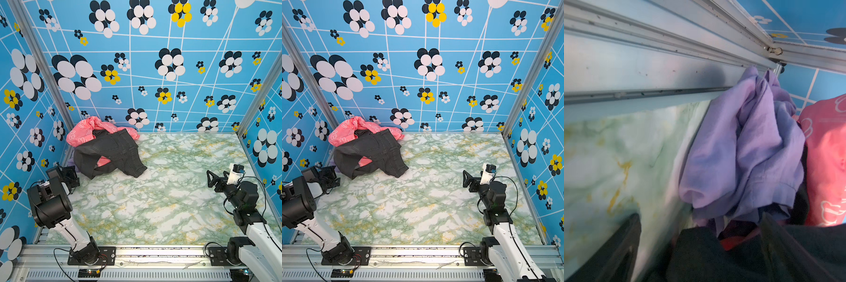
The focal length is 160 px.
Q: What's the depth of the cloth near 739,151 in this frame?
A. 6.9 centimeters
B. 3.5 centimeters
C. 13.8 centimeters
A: C
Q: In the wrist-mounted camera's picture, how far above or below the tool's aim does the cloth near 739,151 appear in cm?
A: 1.3 centimeters up
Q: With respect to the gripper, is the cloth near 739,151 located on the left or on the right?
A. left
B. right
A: B
